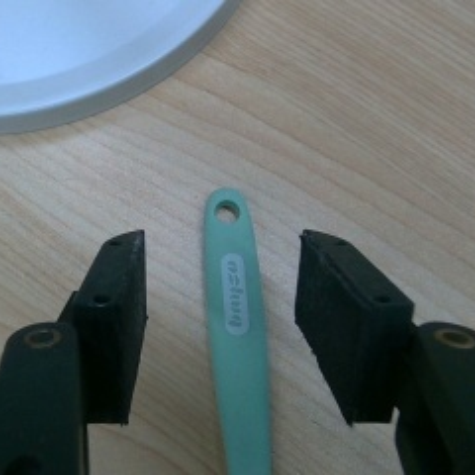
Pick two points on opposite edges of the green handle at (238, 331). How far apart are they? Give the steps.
True size ~ 1.7 cm
Edge pixels: (211, 335), (266, 328)
Size in pixels = sqrt((266 - 211)**2 + (335 - 328)**2) = 55 px
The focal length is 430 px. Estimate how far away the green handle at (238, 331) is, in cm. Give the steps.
Depth = focal length * true size / size in pixels = 430 * 1.7 / 55 = 13.3 cm
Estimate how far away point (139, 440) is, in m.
0.13
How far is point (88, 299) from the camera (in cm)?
7.3
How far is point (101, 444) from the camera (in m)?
0.13
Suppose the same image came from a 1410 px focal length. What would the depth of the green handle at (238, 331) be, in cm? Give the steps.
Depth = focal length * true size / size in pixels = 1410 * 1.7 / 55 = 43.6 cm
